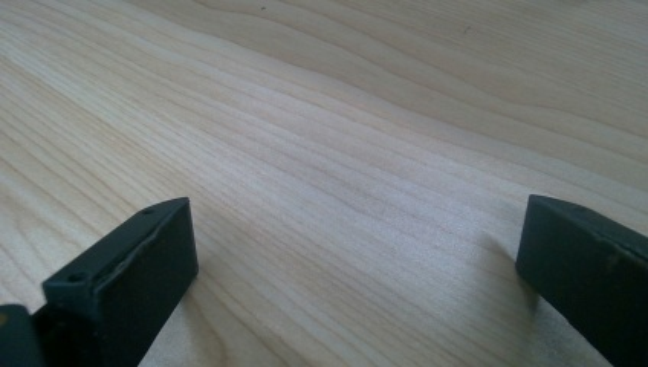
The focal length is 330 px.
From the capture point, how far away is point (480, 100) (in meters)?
0.134

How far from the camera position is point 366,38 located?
0.494 feet

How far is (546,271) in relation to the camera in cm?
7.7

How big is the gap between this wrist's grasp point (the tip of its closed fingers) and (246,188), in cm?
3.6

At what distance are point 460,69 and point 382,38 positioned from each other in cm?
3.7

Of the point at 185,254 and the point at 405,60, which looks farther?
the point at 405,60

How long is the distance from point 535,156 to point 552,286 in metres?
0.063

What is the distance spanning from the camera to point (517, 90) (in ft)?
0.448

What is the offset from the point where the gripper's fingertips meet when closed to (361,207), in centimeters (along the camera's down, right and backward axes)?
(0.2, 0.4, 0.0)

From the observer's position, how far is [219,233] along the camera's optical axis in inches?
4.28

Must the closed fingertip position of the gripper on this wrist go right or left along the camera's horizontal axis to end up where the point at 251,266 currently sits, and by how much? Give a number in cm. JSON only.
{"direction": "left", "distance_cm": 3.1}

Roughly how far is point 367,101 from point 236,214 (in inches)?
2.67

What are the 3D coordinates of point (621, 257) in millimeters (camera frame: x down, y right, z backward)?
(14, 54, -60)

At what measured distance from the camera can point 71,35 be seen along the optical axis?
15.1 centimetres

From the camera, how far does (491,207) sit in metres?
0.113

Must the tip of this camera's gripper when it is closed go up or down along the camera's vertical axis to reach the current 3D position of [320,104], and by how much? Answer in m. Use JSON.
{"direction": "up", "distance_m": 0.038}

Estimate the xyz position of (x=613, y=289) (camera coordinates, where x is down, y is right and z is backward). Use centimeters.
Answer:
(2.0, 5.4, -6.2)

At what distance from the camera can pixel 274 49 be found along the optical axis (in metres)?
0.147

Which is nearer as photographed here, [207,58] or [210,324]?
[210,324]

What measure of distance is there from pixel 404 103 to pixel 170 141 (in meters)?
0.092

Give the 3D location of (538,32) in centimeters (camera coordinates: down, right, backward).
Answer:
(-7.0, 10.0, -15.3)

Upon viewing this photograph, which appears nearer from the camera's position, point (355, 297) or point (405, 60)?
point (355, 297)

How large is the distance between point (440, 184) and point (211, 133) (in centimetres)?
8.7

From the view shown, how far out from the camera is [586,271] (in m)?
0.067

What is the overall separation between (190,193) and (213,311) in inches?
1.61
